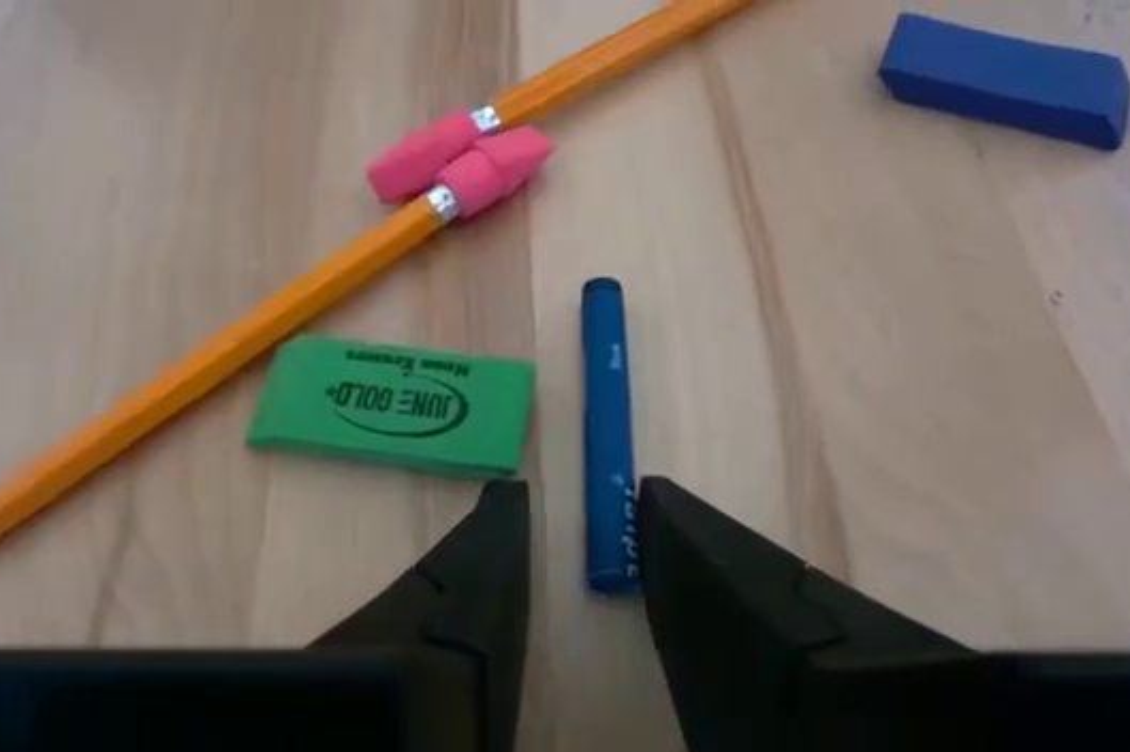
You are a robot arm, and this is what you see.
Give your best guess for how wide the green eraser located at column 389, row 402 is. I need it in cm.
1.9 centimeters
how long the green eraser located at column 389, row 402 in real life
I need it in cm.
4.1 centimeters
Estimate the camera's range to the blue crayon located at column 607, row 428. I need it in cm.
10.5 centimeters
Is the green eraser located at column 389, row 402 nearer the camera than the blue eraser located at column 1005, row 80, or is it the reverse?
The green eraser
